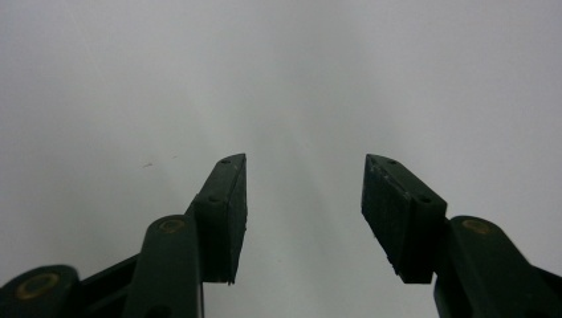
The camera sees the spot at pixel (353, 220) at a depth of 22.8 centimetres.
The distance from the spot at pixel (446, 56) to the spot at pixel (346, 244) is 17.2 centimetres.
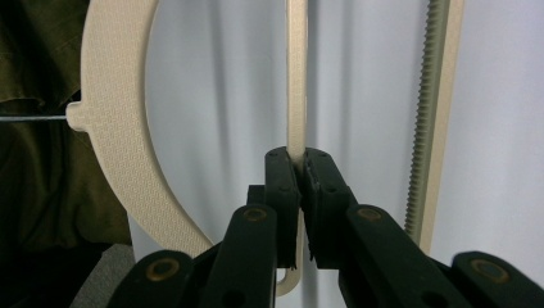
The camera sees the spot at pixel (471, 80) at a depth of 18.2 centimetres.
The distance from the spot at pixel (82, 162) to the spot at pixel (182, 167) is 11.9 centimetres.
